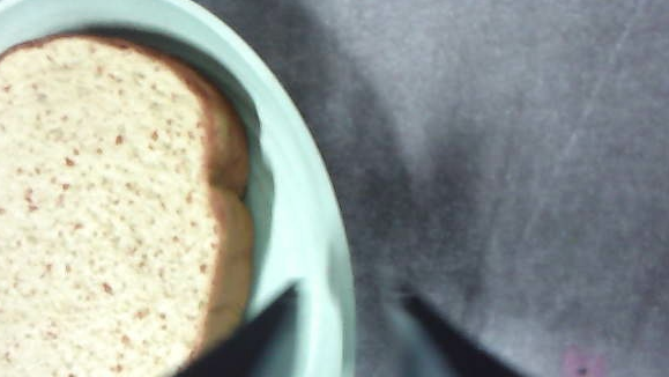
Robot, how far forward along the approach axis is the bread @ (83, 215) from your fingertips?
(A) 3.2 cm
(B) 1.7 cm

A

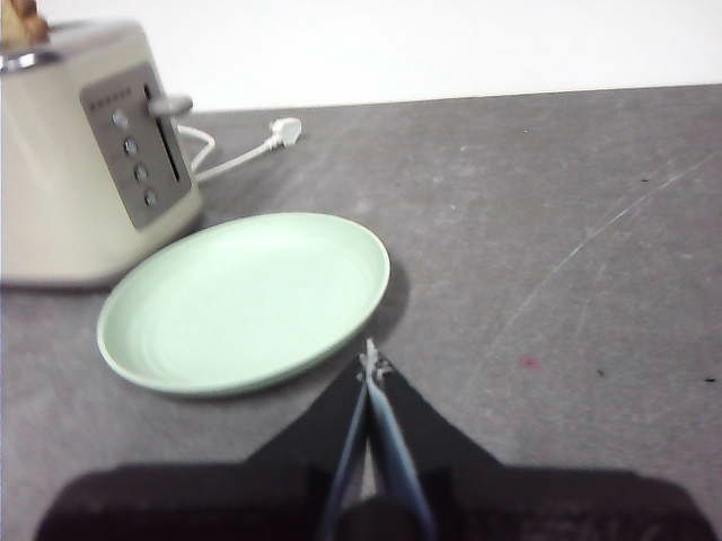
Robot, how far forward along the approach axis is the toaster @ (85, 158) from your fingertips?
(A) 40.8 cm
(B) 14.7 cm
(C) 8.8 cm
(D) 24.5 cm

D

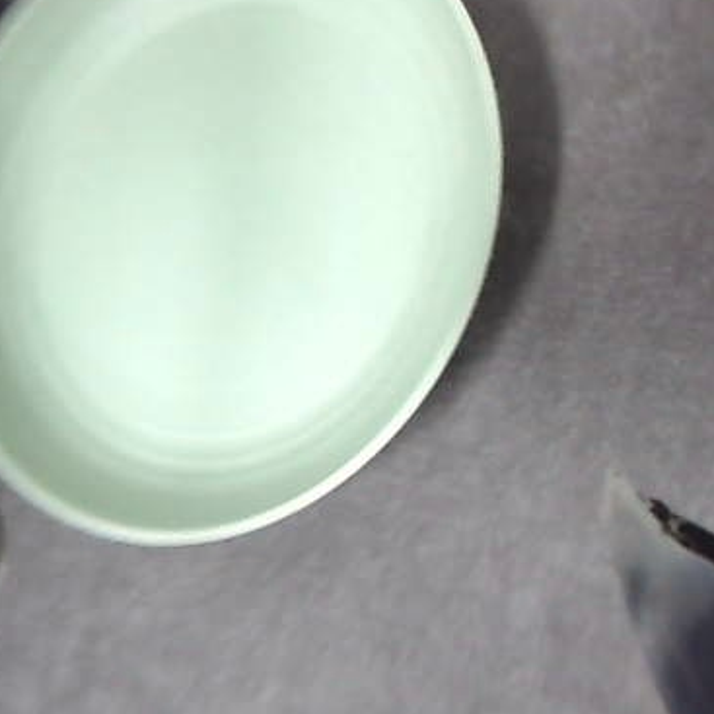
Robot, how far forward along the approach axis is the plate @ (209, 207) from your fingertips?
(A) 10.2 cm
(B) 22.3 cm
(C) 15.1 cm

C

